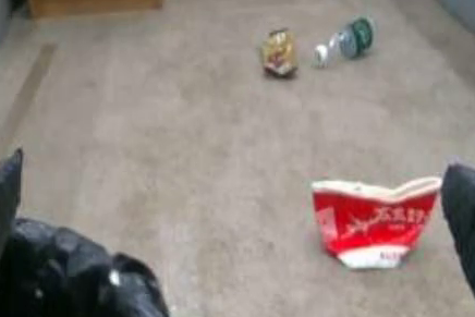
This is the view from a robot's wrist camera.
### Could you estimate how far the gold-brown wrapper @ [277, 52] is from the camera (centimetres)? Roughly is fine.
125 centimetres

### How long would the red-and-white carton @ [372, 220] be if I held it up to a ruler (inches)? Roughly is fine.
6 inches

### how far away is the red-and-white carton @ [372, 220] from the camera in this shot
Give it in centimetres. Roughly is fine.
70 centimetres

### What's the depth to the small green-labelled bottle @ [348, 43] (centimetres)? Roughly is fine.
122 centimetres

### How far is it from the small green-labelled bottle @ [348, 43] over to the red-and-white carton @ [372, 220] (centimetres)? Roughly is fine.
60 centimetres

